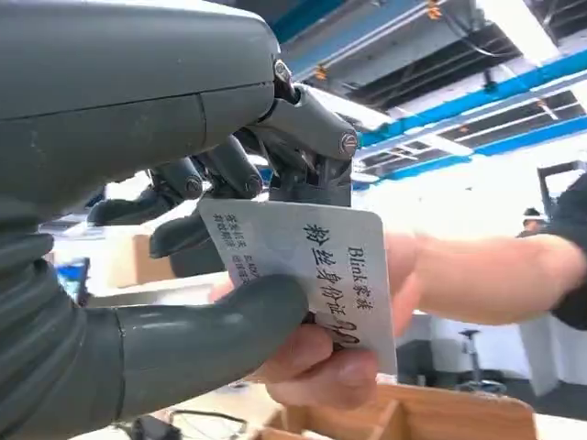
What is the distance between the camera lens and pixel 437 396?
274 millimetres

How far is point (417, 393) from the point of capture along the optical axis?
28.6 cm

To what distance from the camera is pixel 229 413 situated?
696 mm

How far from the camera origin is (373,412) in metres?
0.32
